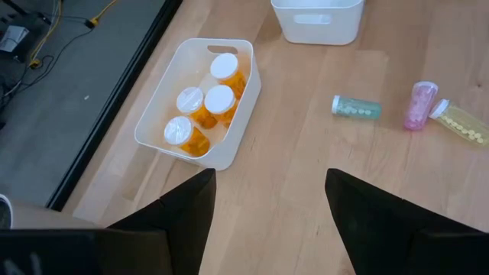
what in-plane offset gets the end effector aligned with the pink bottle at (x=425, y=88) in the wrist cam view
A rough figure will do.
Right: 226 mm; up: 9 mm

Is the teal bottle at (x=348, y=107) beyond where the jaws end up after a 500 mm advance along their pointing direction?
No

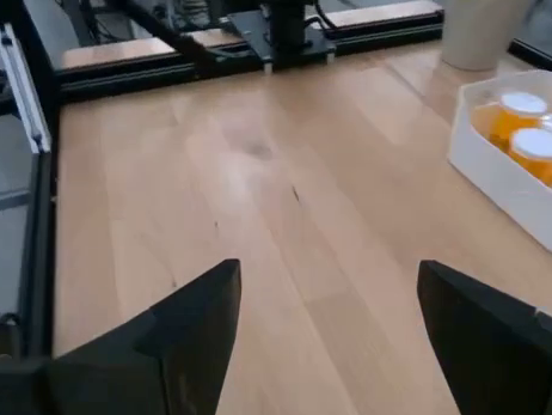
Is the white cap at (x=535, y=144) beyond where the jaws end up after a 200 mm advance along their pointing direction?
Yes

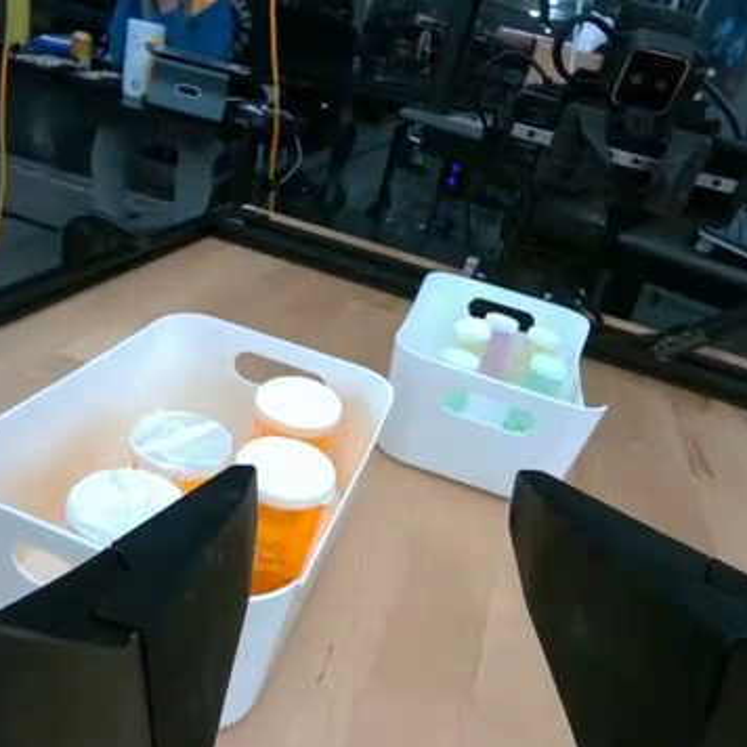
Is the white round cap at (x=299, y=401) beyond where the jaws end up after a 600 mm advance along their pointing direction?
No

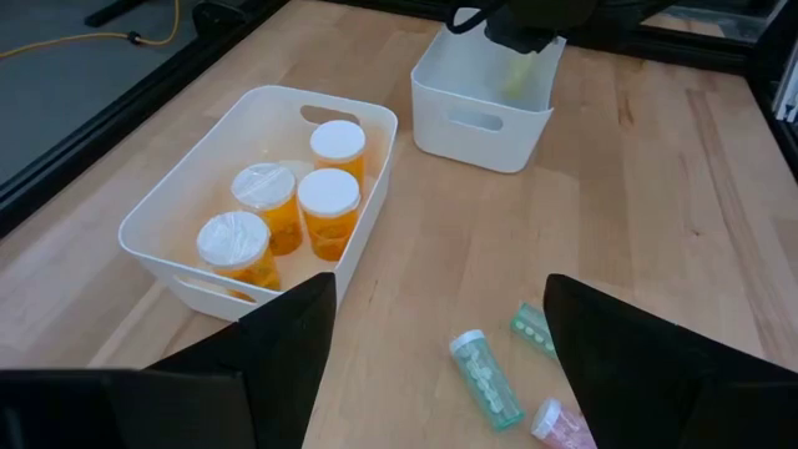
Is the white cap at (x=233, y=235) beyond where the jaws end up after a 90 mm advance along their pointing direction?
Yes

